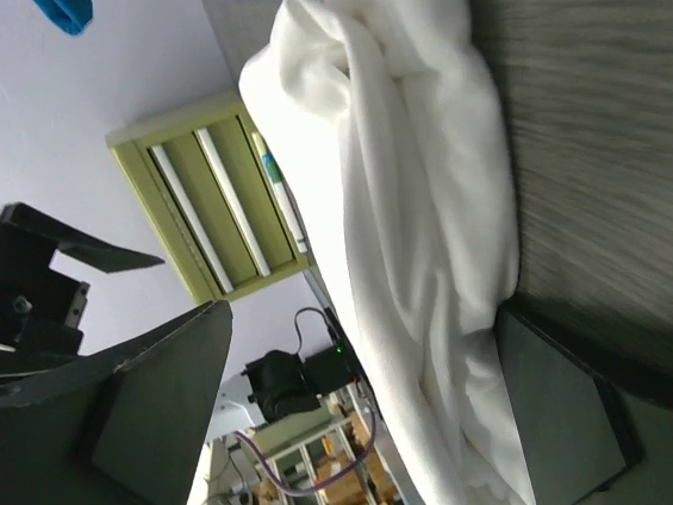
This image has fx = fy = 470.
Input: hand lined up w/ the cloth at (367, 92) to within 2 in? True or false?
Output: false
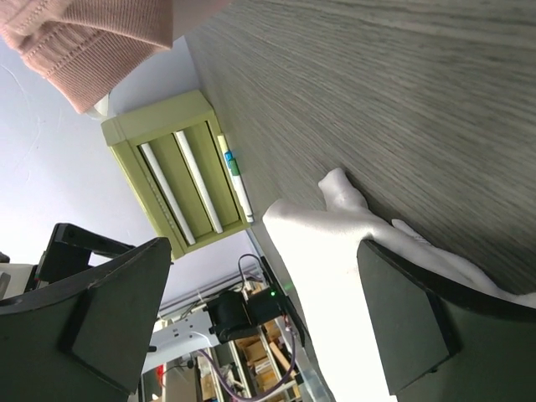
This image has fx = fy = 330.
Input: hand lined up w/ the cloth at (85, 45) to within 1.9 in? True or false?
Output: false
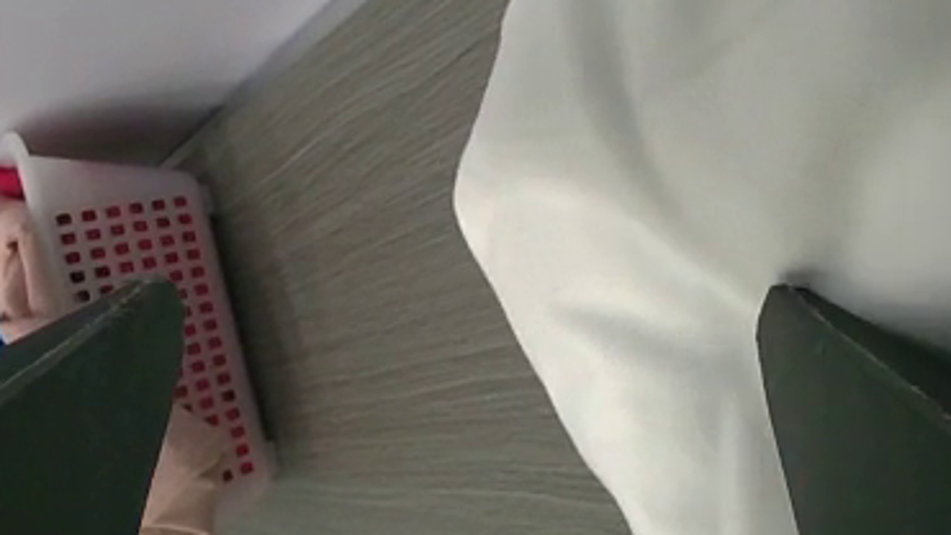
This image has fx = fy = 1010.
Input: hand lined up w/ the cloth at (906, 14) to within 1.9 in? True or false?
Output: false
